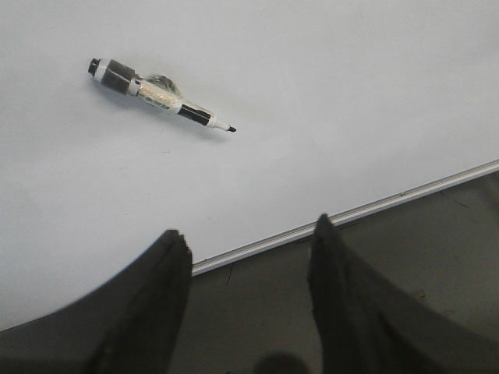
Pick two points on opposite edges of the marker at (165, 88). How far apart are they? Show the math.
Real size ≈ 2.8 cm
Edges: (159, 107), (169, 79)
Apparent size = √((169 - 159)² + (107 - 79)²) = 30 px
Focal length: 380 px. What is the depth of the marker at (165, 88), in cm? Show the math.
Distance = focal length · real size / apparent size = 380 · 2.8 / 30 = 35.5 cm
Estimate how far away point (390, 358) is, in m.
0.072
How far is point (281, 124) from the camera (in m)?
0.402
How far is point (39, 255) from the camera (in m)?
0.405
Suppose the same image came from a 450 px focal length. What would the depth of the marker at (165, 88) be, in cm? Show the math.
Distance = focal length · real size / apparent size = 450 · 2.8 / 30 = 42.0 cm
